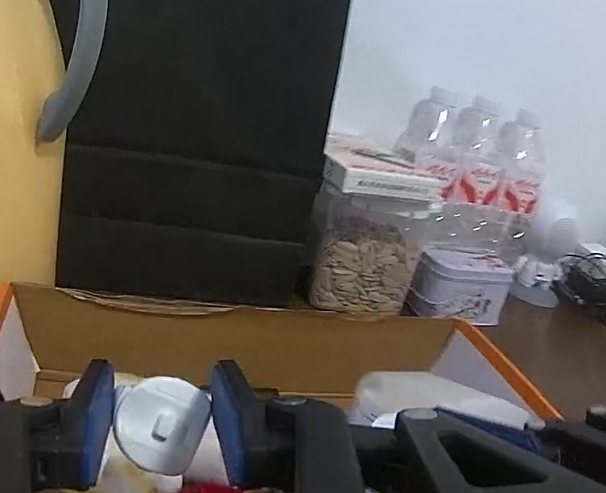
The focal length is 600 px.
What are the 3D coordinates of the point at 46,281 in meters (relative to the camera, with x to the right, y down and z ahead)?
(-0.177, 0.025, 0.392)

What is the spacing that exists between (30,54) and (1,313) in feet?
0.52

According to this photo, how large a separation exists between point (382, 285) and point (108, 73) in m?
0.32

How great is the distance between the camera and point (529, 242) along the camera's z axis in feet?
2.41

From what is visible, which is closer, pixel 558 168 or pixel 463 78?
pixel 463 78

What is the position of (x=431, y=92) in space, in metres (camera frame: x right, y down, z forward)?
(0.147, -0.166, 0.642)

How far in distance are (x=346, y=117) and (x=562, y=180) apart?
338 mm

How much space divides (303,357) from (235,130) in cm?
20.4

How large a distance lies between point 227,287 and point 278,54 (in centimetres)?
21.3

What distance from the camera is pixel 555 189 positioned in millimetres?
772

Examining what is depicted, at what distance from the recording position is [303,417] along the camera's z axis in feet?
0.34

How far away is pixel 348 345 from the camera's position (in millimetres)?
426

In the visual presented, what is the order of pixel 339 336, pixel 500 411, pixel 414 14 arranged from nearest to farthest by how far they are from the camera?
pixel 500 411 → pixel 339 336 → pixel 414 14

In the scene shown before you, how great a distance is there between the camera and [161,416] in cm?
13.9

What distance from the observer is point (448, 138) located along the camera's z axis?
668mm

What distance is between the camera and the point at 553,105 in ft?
2.37

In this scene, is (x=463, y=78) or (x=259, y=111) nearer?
(x=259, y=111)

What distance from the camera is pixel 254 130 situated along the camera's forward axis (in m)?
0.51

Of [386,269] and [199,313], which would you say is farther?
[386,269]

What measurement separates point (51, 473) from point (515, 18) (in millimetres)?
721

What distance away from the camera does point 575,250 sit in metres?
0.76

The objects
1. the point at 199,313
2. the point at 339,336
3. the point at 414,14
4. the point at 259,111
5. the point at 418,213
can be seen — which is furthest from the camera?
the point at 414,14

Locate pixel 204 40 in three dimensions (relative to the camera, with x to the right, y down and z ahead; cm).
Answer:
(-7.8, -17.1, 47.5)
